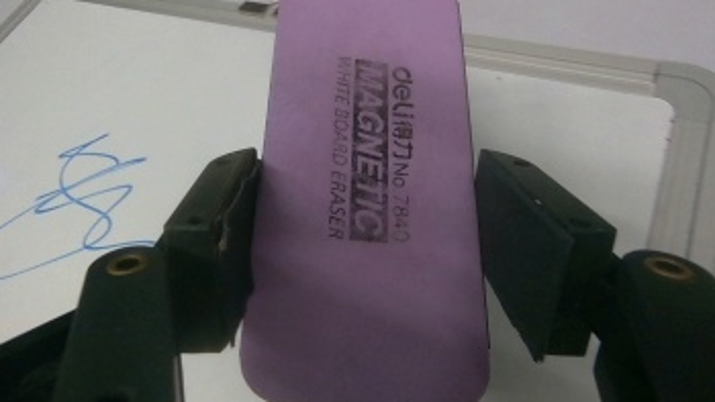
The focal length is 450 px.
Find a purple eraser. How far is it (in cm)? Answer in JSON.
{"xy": [366, 329], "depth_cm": 8.3}
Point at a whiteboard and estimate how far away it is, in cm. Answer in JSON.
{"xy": [107, 94], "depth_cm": 26.7}
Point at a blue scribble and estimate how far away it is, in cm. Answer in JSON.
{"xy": [101, 201], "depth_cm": 22.4}
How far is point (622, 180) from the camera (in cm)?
15.8
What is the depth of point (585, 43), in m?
0.20
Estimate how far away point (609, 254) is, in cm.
6.7
